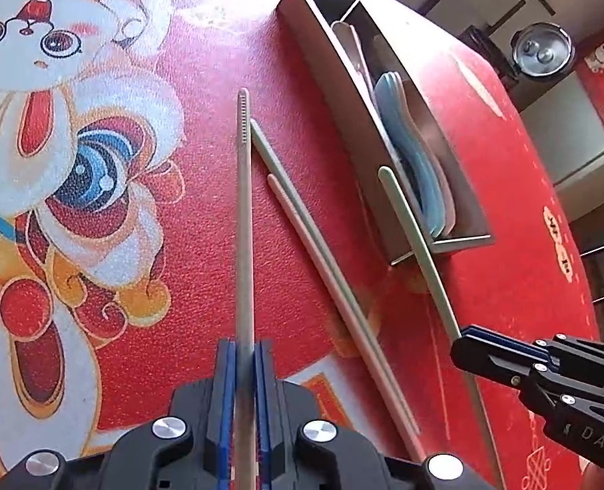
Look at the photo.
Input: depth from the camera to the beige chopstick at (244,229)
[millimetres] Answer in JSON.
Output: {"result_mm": 145}
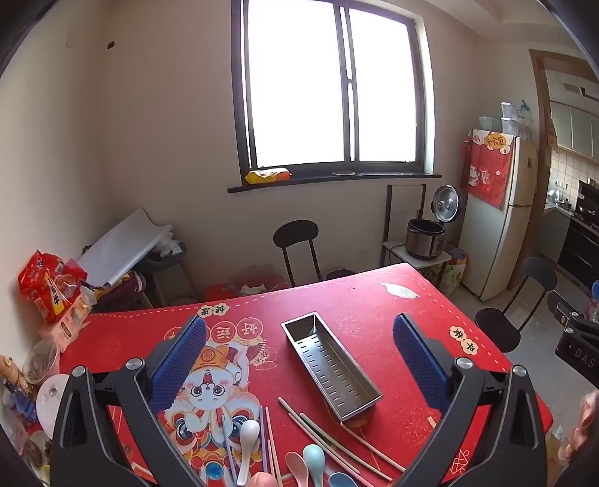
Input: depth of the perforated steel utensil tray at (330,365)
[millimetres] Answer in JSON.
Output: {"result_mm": 466}
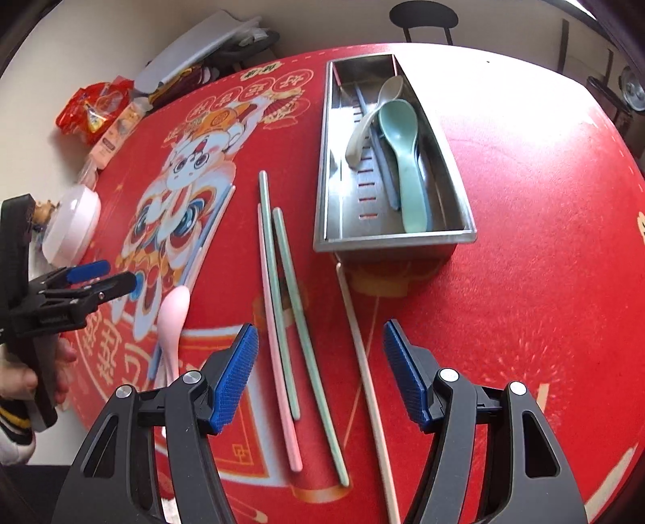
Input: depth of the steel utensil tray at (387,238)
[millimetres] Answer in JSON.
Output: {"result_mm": 135}
